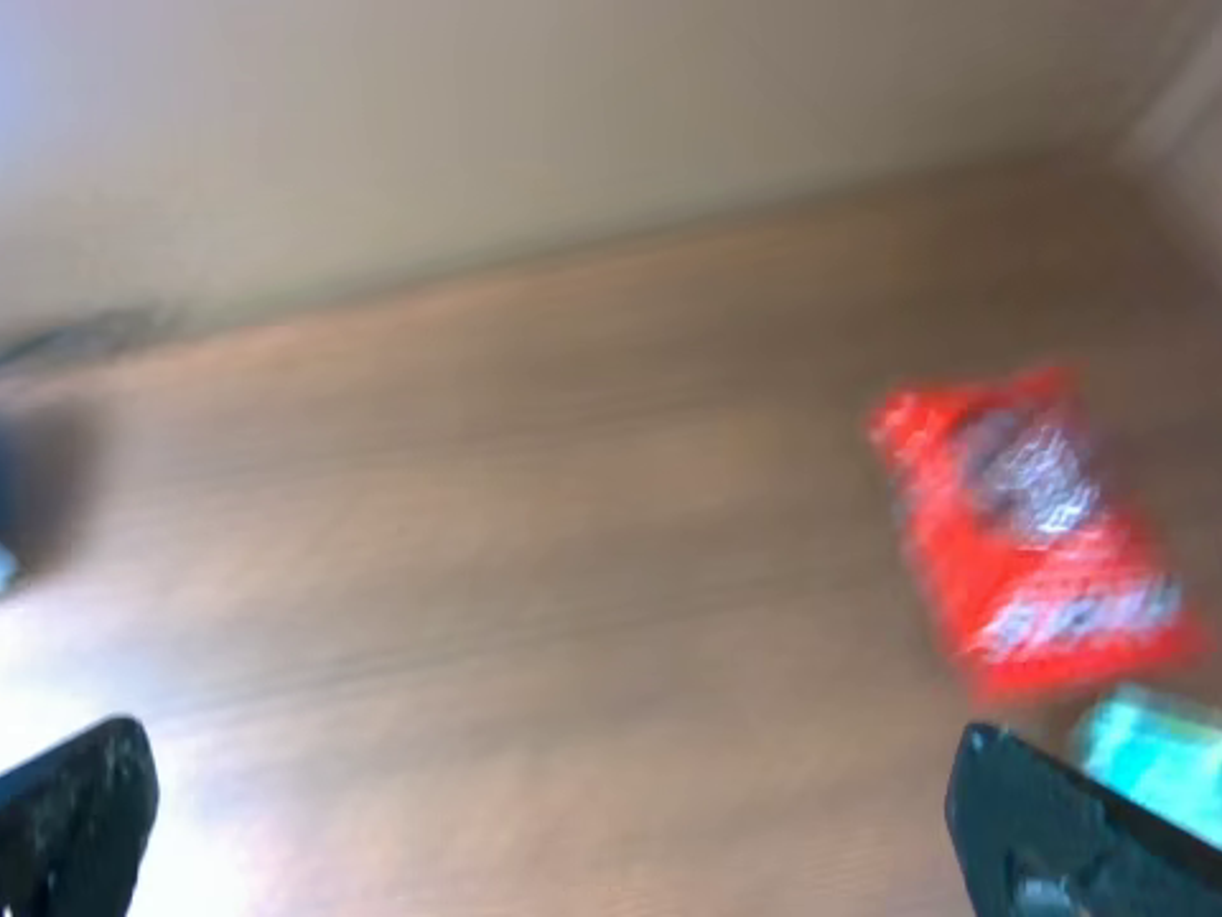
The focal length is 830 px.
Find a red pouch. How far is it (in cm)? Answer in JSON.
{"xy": [1050, 584], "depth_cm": 39.4}
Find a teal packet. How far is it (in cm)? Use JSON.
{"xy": [1162, 747], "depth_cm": 36.8}
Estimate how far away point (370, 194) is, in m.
0.467
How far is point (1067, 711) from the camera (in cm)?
38.9
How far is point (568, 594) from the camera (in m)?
0.429
